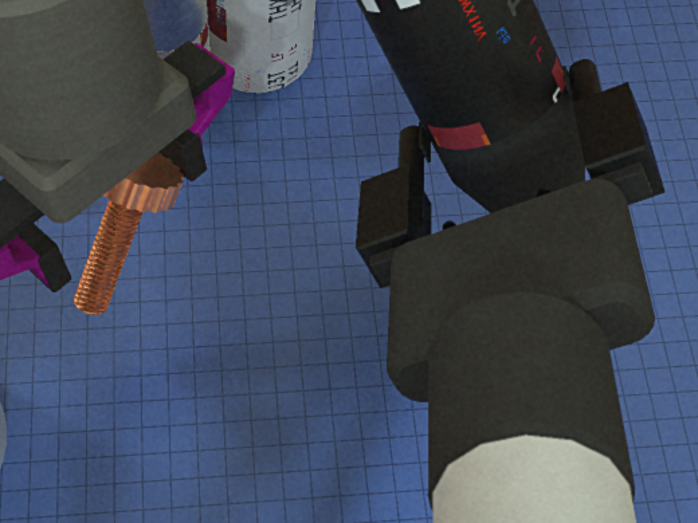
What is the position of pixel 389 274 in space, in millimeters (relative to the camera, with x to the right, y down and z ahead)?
(15, 4, 411)

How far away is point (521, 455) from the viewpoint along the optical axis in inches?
11.19

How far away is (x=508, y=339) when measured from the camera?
0.315 metres

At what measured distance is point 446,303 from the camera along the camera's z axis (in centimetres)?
36.1

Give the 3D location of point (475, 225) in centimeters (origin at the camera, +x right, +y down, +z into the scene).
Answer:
(4.2, -1.2, 38.5)

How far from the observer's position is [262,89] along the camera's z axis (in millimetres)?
612

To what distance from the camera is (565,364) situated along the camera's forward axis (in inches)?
12.16

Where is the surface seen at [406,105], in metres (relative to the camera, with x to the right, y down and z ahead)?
(0.031, -0.086, 0.626)

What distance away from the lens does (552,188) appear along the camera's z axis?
0.460m

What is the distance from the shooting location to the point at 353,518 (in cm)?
52.7

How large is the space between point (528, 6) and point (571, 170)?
2.80 inches

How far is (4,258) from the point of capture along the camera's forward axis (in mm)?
429

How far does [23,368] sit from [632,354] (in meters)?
0.296

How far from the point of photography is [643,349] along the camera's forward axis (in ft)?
1.881
